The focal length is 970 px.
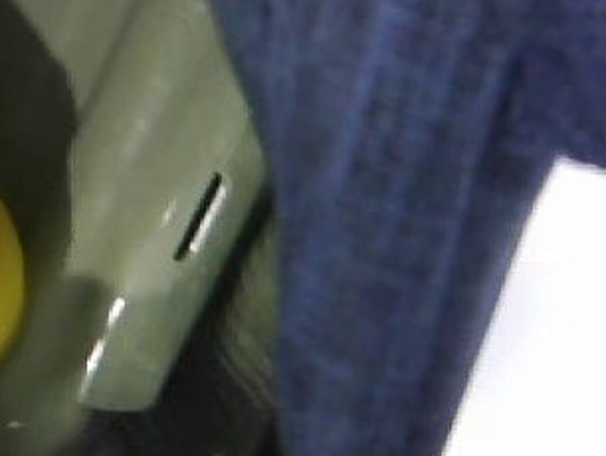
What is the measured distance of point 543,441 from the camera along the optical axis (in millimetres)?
281

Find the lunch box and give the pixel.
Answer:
(127,169)

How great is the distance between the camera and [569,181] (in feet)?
0.906

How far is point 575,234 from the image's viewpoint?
0.276m

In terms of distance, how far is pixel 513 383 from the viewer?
0.279 m

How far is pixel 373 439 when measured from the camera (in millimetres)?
86

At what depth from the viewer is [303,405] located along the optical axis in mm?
88

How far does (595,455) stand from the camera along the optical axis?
0.919 ft
